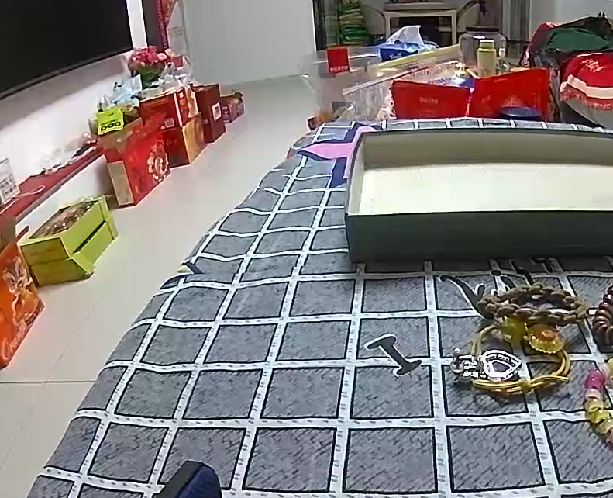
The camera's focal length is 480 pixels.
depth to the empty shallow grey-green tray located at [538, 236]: 28.8 cm
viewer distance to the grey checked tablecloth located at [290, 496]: 17.4 cm
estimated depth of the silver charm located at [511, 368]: 20.8 cm
